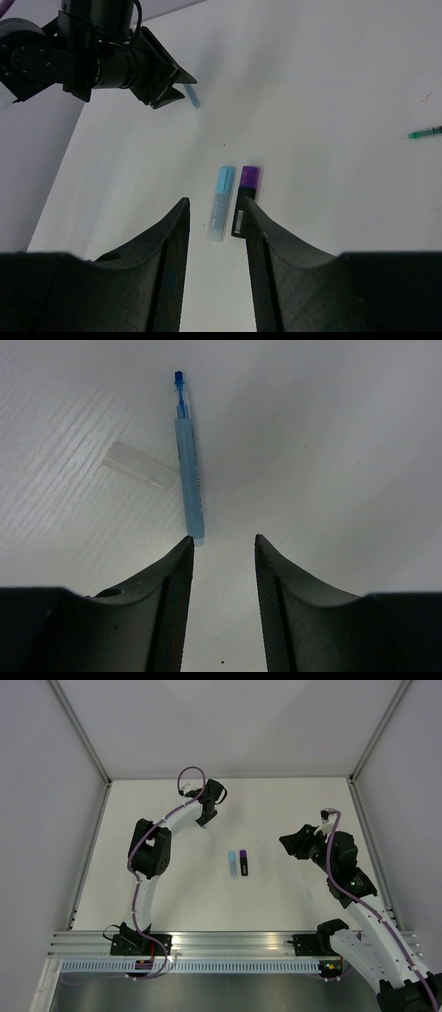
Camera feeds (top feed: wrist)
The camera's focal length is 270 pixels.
**Question:** Robot, how far are your fingertips from the thin green pen at (426, 133)?
**Answer:** about 28.9 cm

